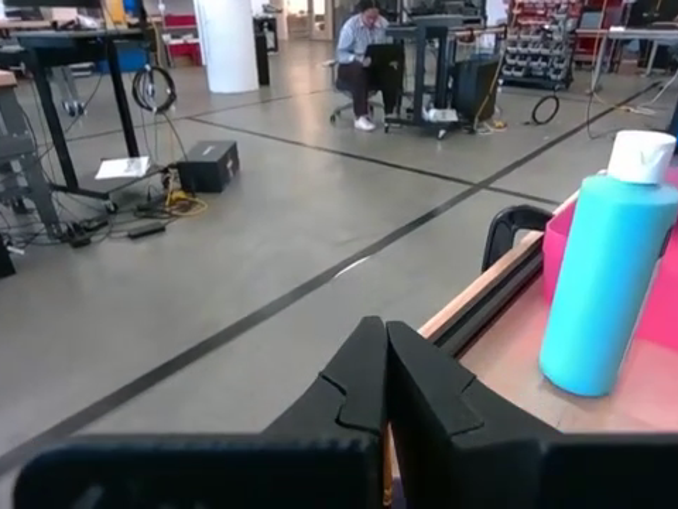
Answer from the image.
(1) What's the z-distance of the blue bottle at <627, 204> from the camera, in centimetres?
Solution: Roughly 23.5 cm.
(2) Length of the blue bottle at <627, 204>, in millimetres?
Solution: Around 163 mm, longest side.
